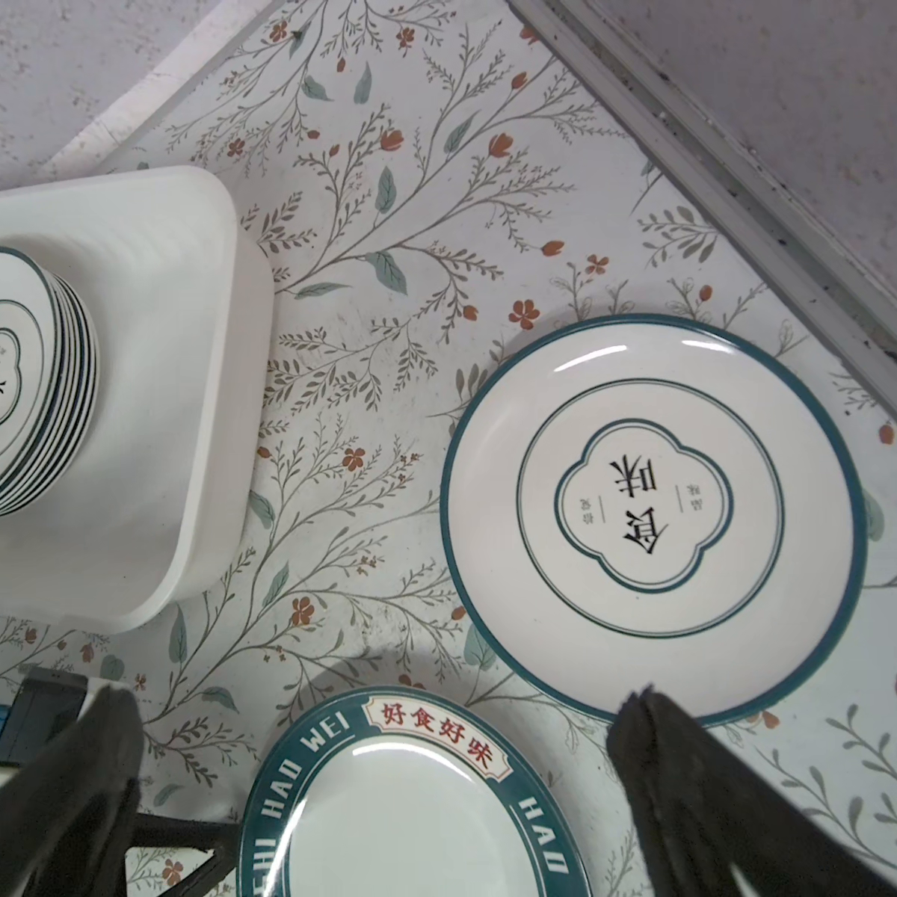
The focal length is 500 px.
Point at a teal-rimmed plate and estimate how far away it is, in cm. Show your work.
Pixel: (397, 798)
Edges: (251, 791), (548, 791)
Size in pixels = 548 - 251 = 297 px
Real size: about 15.6 cm
Depth = focal length * real size / size in pixels = 500 * 15.6 / 297 = 26.3 cm
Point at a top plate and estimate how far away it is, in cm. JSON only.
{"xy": [651, 506], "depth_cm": 25.0}
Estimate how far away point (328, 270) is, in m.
0.335
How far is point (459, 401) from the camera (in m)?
0.293
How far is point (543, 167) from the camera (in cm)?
29.9
